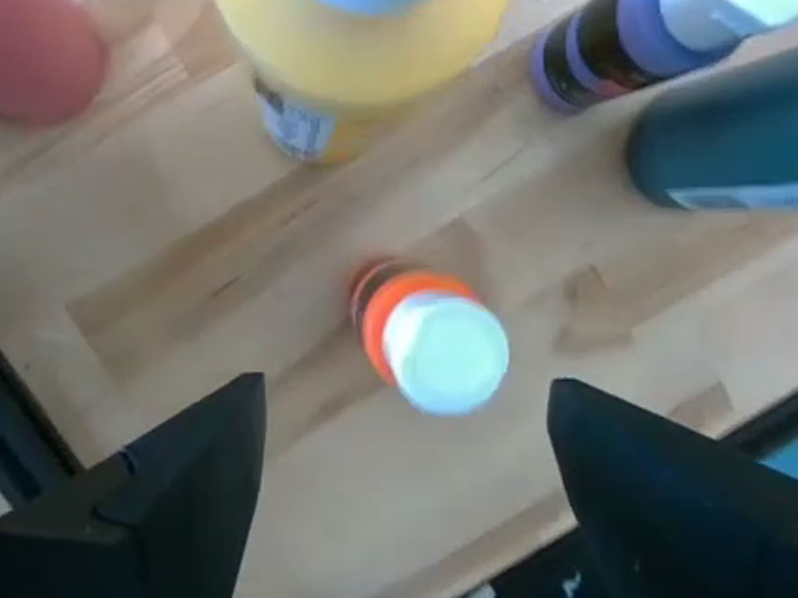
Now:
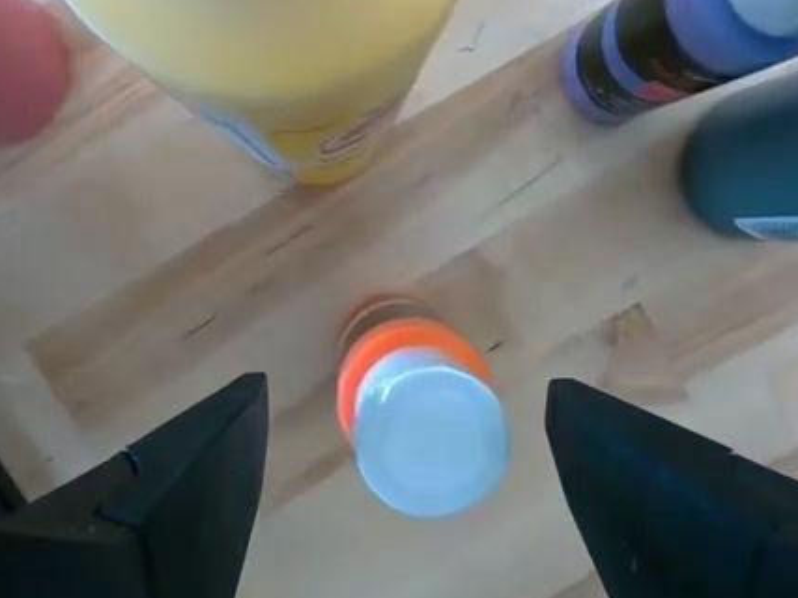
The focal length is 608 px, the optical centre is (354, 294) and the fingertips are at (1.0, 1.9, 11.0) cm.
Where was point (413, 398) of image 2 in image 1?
[439, 325]
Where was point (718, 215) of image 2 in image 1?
[659, 189]
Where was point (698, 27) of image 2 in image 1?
[640, 39]
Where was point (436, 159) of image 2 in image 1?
[426, 142]
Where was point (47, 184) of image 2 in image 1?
[86, 162]
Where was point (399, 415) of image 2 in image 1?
[429, 336]
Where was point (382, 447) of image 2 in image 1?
[417, 359]
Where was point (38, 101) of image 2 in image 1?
[81, 89]
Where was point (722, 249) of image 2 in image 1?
[660, 218]
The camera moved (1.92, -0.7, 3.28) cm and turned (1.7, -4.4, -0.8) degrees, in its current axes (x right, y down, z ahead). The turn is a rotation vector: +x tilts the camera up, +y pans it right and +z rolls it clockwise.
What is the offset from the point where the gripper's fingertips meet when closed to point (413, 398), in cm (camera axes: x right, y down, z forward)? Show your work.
In image 1: (439, 325)
Lens distortion: small
Without the rotation = (439, 325) rotated by (-1.7, 4.4, 0.8) degrees = (487, 345)
Shift in x = 487 - 413 = 74 px
Pixels from centre = 487 - 354 = 133 px
Depth = (focal length * move right - pixels from centre * move ahead) / shift = (608 * 1.92 - 133 * 3.28) / 74 = (1167.36 - 436.24) / 74 = 731.12 / 74 = 9.9 cm
Right of the camera = (x - centre x) * depth / focal length = (413 - 354) * 9.9 / 608 = 1.0 cm
Down from the camera = (y - centre y) * depth / focal length = (398 - 294) * 9.9 / 608 = 1.7 cm
From the fingertips = (right, down, depth) - fingertips = (1.0, 1.7, 9.9) - (1.0, 1.9, 11.0) = (0.0, -0.2, -1.1) cm
Is that point where the fingertips would close? yes
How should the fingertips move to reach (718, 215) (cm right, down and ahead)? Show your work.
In image 1: (659, 189)
Lens distortion: small
Without the rotation = (659, 189) rotated by (-1.7, 4.4, 0.8) degrees = (720, 208)
Shift in y = 208 - 215 = -7 px, too small to triangulate
Estimated depth ≈ 18.6 cm
Right of the camera ≈ 11.3 cm
Down from the camera ≈ -2.4 cm
From the fingertips = (right, down, depth) - fingertips = (11.3, -2.4, 18.6) - (1.0, 1.9, 11.0) = (10.3, -4.3, 7.6) cm
Is that point where the fingertips would close? no
